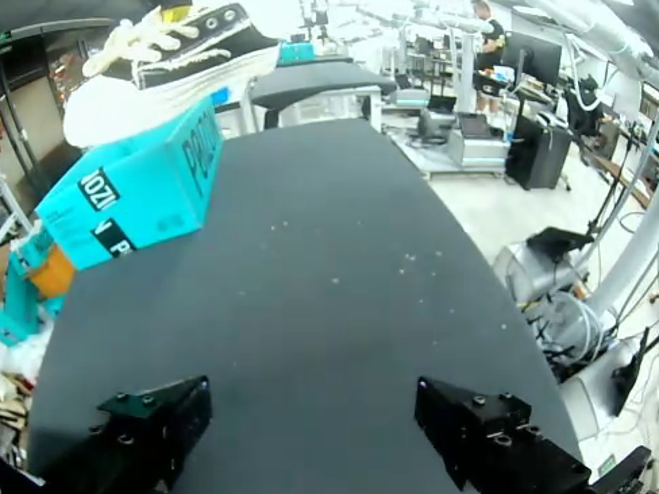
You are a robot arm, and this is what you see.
The spot at pixel column 299, row 105 lies at roughly 126 centimeters from the camera.
Compared with the spot at pixel column 78, row 339, the spot at pixel column 323, row 134 is farther from the lens by 39 centimeters.
Of the spot at pixel column 453, row 297 and the spot at pixel column 307, row 238, the one farther from the camera is the spot at pixel column 307, row 238.
Of the spot at pixel column 486, row 371 and the spot at pixel column 112, row 273, the lower depth value goes to the spot at pixel column 486, row 371.
Straight-line distance, the spot at pixel column 299, row 105 to the spot at pixel column 453, row 297: 125 centimeters.
In the real scene, the spot at pixel column 486, row 371 and the spot at pixel column 112, row 273 are separated by 53 centimeters, point to point.
The estimated distance from the spot at pixel column 78, row 339 to the spot at pixel column 307, row 238 is 37 centimeters.
